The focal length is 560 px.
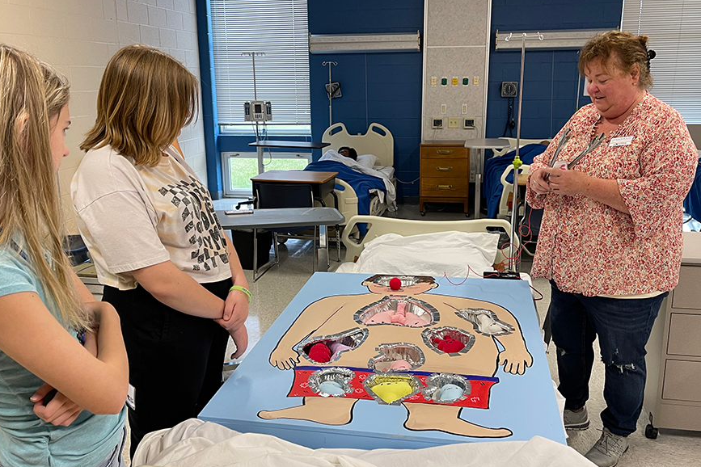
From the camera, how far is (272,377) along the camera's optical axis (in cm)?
146

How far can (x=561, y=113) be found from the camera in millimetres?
6285

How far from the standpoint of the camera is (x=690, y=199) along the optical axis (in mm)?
5424

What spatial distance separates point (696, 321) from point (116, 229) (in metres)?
2.04

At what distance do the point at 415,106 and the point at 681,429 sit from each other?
196 inches

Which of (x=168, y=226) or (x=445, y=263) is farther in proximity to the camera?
(x=445, y=263)

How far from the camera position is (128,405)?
130cm

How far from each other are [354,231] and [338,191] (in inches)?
14.4

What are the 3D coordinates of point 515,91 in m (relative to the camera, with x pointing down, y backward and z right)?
(-1.58, -6.23, 1.84)

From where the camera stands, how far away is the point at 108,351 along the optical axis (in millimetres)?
924

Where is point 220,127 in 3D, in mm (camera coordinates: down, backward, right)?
(-1404, -7406, -1719)

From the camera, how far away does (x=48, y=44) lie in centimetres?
435

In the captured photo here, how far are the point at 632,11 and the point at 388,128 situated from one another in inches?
116

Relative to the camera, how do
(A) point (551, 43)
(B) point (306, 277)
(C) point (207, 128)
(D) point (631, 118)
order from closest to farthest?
(D) point (631, 118), (B) point (306, 277), (A) point (551, 43), (C) point (207, 128)

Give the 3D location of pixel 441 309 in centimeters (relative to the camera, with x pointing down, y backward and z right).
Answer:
(25, -188, 30)

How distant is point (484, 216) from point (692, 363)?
418cm

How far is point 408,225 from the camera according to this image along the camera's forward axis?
2.91 m

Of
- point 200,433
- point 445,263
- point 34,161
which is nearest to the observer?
point 34,161

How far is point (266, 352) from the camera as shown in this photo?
5.24 ft

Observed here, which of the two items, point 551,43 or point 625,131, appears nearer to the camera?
point 625,131

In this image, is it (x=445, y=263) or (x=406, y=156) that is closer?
(x=445, y=263)

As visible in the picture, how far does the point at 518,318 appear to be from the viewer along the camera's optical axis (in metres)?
1.81

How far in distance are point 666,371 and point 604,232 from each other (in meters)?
0.78
